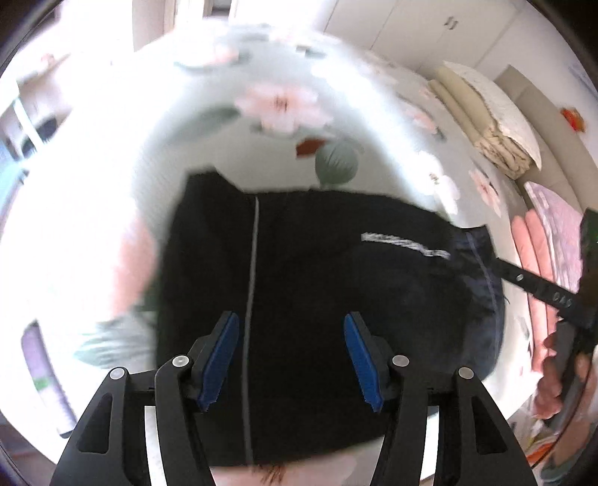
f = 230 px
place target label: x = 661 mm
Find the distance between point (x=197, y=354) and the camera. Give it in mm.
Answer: That's 79 millimeters.
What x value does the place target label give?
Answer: The label gives x as 661 mm.
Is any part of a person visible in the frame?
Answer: Yes, a hand is visible at the right edge.
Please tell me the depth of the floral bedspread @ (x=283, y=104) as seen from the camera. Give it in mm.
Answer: Around 408 millimeters.
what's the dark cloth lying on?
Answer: A bed with a floral cover
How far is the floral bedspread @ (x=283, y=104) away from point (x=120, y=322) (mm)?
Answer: Best guess: 479 millimeters.
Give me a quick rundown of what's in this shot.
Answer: A piece of black fabric with pale lines on it is spread out in front of a gripper with blue-tipped fingers. Pillows and folded bedding sit toward the upper right, with white cabinets in the background. A hand holding a black device is visible at the right edge.
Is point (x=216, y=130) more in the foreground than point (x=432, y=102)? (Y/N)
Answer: Y
